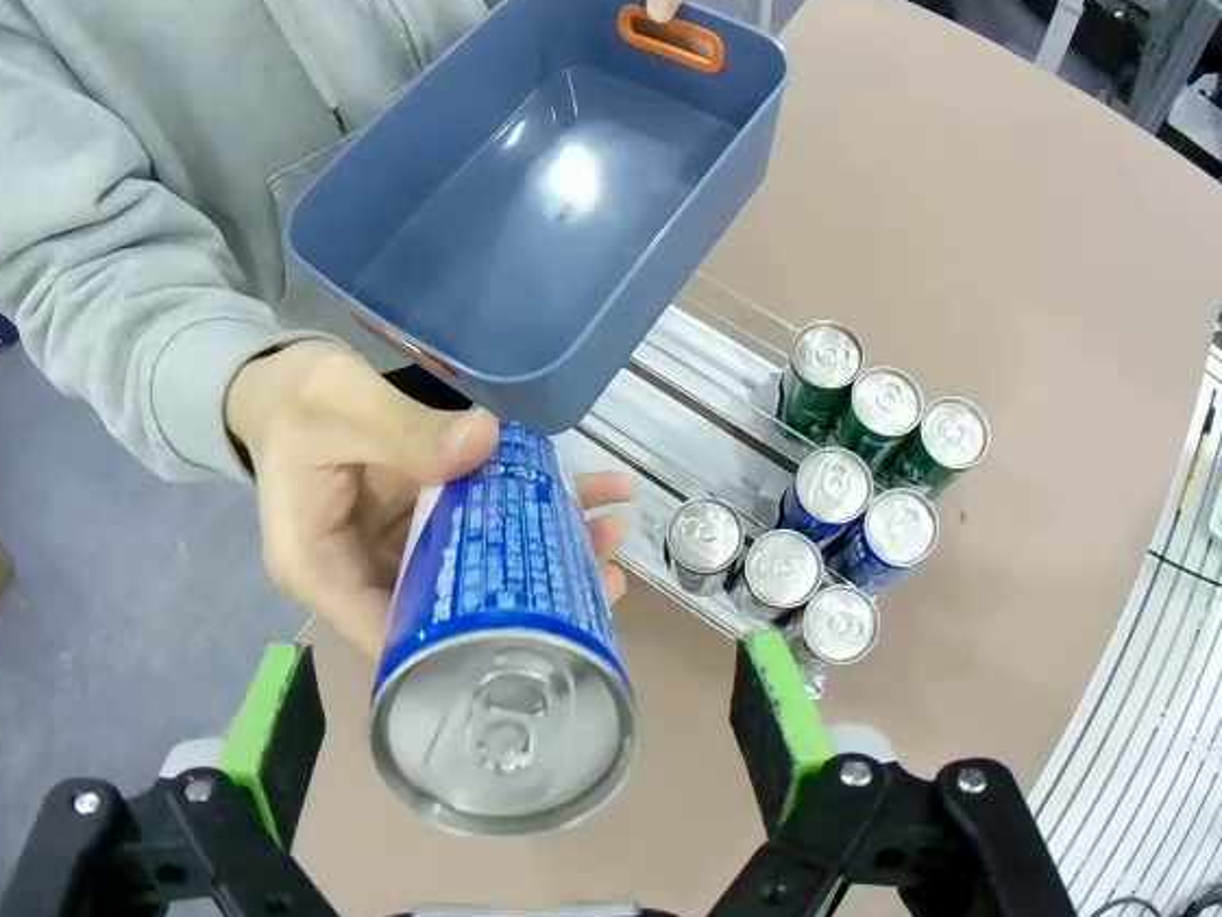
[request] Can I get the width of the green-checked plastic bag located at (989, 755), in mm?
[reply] I can't spot any green-checked plastic bag.
[request] Find a blue can and give the pixel.
[reply] (499, 632)
